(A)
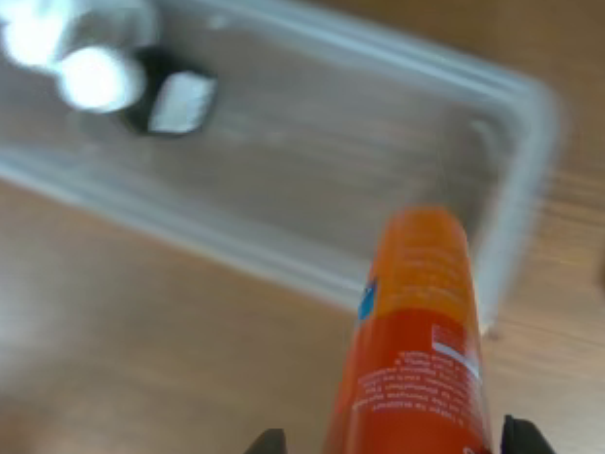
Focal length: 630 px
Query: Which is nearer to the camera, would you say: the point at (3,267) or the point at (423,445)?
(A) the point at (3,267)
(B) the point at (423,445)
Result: (B) the point at (423,445)
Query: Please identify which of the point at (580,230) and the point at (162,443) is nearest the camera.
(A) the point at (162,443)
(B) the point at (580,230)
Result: (B) the point at (580,230)
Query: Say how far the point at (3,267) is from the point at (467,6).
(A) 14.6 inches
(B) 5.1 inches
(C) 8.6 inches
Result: (A) 14.6 inches
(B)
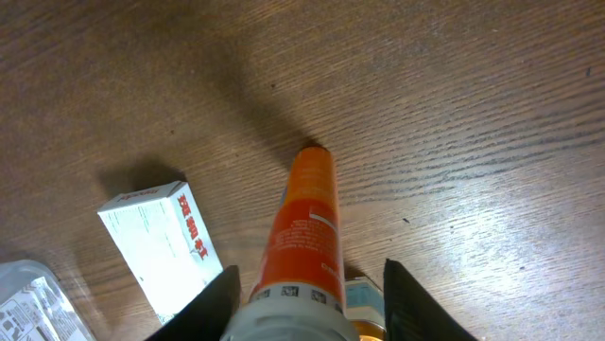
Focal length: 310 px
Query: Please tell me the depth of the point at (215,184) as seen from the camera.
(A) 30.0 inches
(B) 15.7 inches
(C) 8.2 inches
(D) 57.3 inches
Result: (C) 8.2 inches
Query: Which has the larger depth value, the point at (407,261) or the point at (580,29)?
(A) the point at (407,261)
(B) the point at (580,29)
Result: (A) the point at (407,261)
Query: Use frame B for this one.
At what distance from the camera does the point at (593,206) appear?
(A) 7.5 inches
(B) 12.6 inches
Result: (A) 7.5 inches
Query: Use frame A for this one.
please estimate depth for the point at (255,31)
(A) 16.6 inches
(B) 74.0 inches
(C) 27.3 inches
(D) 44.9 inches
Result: (A) 16.6 inches
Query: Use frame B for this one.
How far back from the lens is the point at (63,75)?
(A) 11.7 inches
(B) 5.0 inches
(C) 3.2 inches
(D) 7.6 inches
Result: (D) 7.6 inches
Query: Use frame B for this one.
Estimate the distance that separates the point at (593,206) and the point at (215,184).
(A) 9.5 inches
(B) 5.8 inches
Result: (A) 9.5 inches
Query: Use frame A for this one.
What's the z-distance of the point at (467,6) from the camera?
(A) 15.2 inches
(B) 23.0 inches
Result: (A) 15.2 inches
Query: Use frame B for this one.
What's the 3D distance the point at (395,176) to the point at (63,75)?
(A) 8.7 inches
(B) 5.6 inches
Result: (A) 8.7 inches
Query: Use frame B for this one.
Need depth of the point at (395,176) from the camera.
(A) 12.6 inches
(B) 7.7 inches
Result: (B) 7.7 inches
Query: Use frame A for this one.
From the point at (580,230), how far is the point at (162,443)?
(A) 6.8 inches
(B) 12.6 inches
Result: (B) 12.6 inches
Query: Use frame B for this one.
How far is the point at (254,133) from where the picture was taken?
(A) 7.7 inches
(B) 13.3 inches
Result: (A) 7.7 inches
